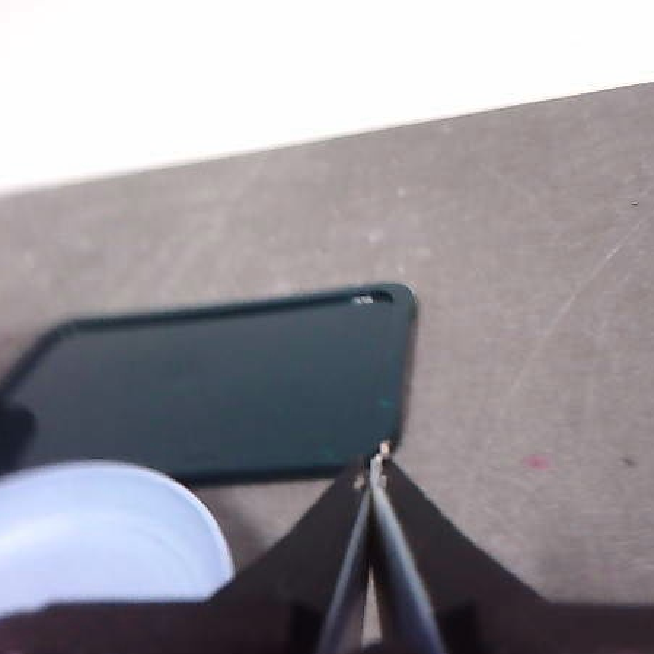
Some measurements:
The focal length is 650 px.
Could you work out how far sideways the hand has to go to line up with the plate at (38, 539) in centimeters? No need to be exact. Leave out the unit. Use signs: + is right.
-15

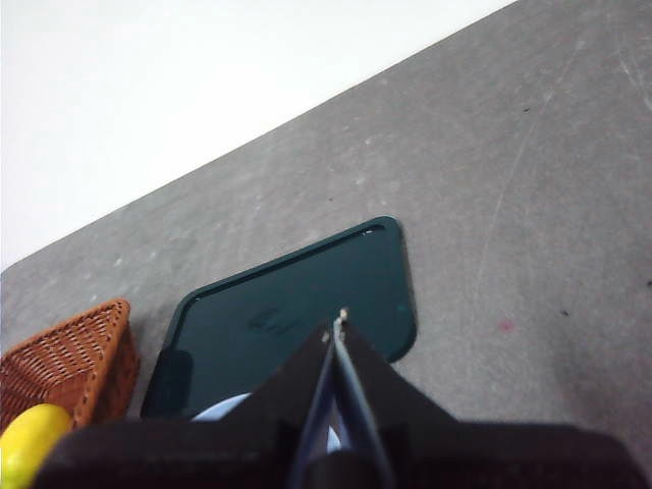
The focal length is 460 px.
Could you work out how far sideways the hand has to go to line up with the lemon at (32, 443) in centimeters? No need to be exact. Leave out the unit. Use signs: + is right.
-25

